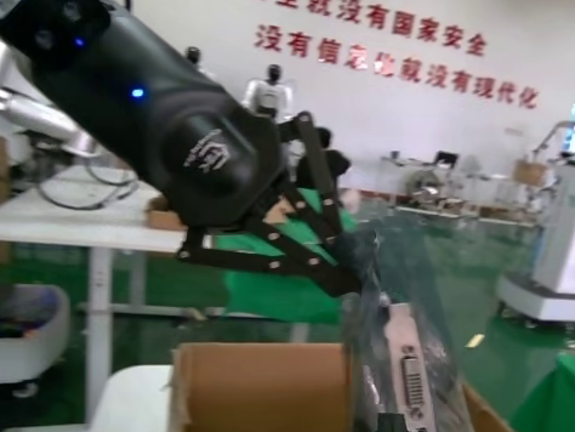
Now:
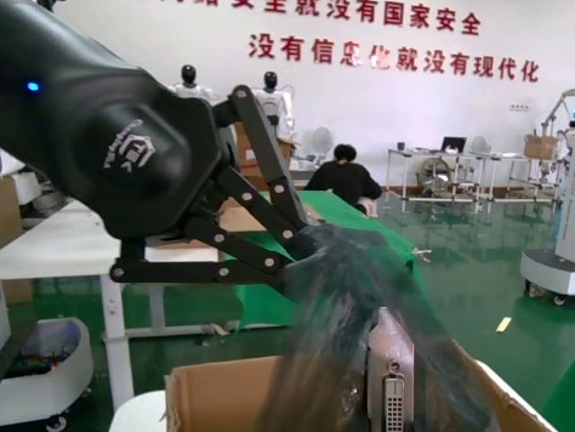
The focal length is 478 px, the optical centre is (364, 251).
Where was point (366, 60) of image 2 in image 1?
[371, 65]
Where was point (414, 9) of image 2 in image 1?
[423, 22]
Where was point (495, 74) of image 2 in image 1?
[494, 96]
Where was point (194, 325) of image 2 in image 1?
[174, 307]
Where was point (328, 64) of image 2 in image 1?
[332, 64]
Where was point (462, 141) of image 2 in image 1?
[455, 157]
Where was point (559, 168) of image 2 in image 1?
[545, 195]
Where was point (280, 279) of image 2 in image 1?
[321, 277]
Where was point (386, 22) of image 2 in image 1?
[394, 31]
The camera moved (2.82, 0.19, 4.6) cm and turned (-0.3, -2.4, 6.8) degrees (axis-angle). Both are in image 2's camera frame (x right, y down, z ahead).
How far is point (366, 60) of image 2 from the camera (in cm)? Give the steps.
In image 1: (371, 65)
Lens distortion: small
Without the rotation = (371, 65) rotated by (0.3, 2.4, -6.8) degrees = (369, 61)
Shift in x = 369 − 366 = 3 px, too small to triangulate
Depth by eye ≈ 545.8 cm
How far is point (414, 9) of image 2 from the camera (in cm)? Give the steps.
In image 1: (423, 22)
Lens distortion: small
Without the rotation = (423, 22) rotated by (0.3, 2.4, -6.8) degrees = (416, 11)
Shift in x = 416 − 414 = 2 px, too small to triangulate
Depth by eye ≈ 541.1 cm
